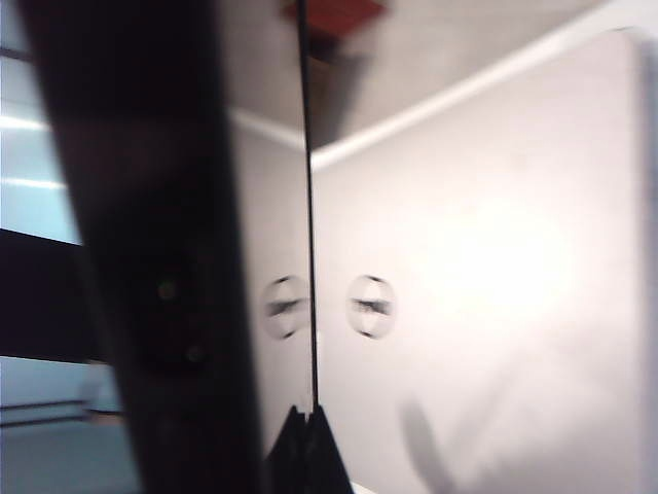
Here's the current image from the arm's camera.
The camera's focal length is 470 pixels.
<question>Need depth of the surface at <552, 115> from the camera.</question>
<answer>The camera is 8.3 in from the surface at <552, 115>.</answer>
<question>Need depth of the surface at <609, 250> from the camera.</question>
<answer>The camera is 7.3 in from the surface at <609, 250>.</answer>
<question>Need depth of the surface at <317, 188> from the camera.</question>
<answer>The camera is 14.8 in from the surface at <317, 188>.</answer>
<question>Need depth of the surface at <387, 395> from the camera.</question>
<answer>The camera is 11.2 in from the surface at <387, 395>.</answer>
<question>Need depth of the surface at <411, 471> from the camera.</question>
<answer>The camera is 10.4 in from the surface at <411, 471>.</answer>
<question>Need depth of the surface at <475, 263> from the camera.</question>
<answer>The camera is 9.4 in from the surface at <475, 263>.</answer>
